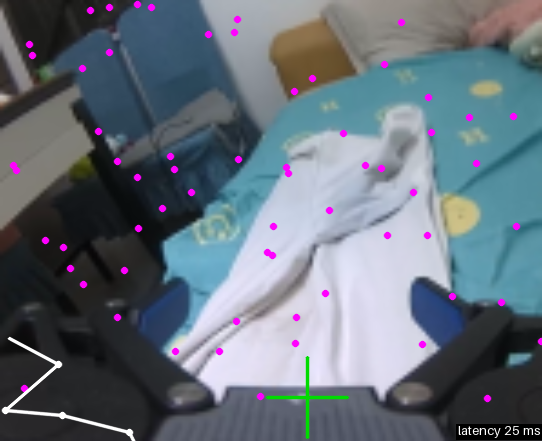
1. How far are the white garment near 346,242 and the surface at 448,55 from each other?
70.3 centimeters
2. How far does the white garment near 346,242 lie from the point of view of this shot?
42.6 centimeters
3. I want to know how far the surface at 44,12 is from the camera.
145.9 centimeters
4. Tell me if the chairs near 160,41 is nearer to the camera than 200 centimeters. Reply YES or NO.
YES
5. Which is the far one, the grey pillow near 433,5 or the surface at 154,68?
the surface at 154,68
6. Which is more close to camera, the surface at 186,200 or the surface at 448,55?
the surface at 448,55
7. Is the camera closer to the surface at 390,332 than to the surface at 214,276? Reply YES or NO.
YES
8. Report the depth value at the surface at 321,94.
97.2 centimeters
